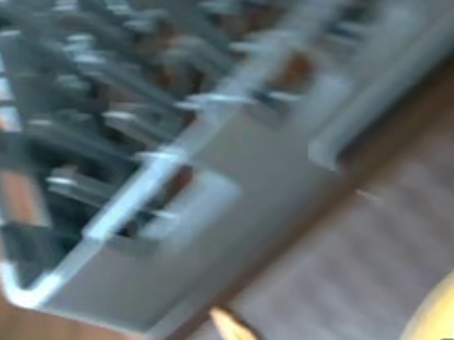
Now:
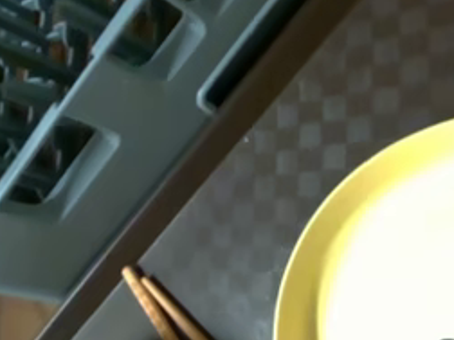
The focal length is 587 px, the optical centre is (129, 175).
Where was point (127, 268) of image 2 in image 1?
[217, 310]
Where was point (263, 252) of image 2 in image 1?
[378, 318]
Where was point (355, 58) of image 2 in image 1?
out of view
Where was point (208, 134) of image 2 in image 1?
[326, 184]
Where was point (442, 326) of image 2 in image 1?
out of view
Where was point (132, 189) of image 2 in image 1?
[238, 232]
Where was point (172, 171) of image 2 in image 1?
[282, 218]
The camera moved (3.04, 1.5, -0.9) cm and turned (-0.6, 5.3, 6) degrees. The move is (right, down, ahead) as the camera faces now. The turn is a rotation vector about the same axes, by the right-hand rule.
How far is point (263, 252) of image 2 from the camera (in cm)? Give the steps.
Same point in image 1: (378, 318)
Lens distortion: small
Corrected for the turn = (378, 318) rotated by (0.6, -5.3, -6) degrees = (328, 284)
Shift in x = 328 − 263 = 65 px
Pixels from centre = 328 − 129 = 199 px
Depth = (focal length × move right − pixels from centre × move ahead) ÷ shift = (587 × 3.04 − 199 × (-0.9)) ÷ 65 = (1784.48 − (-179.1)) ÷ 65 = 1963.58 ÷ 65 = 30.2 cm
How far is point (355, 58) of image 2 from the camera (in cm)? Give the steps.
Same point in image 1: out of view, so can't triangulate
Depth ≈ 28.5 cm
